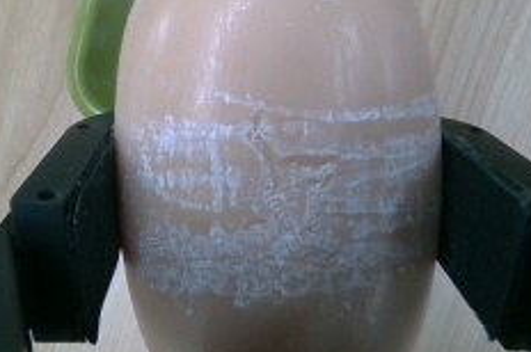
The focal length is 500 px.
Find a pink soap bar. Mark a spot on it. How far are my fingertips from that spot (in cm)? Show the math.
Where the fingertips would meet: pixel (266, 150), depth ≈ 11.2 cm
Pink soap bar: pixel (275, 168), depth ≈ 6.8 cm
Ahead = object depth − fingertip depth = 6.8 − 11.2 = -4.4 cm
Right of the fingertips ≈ -0.3 cm
Down from the fingertips ≈ 0.2 cm
Total distance = √(ahead² + right² + down²) = √((-4.4)² + (-0.3)² + 0.2²) = 4.4 cm
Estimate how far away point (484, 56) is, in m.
0.175
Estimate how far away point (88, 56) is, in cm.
15.9
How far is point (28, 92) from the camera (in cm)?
19.8
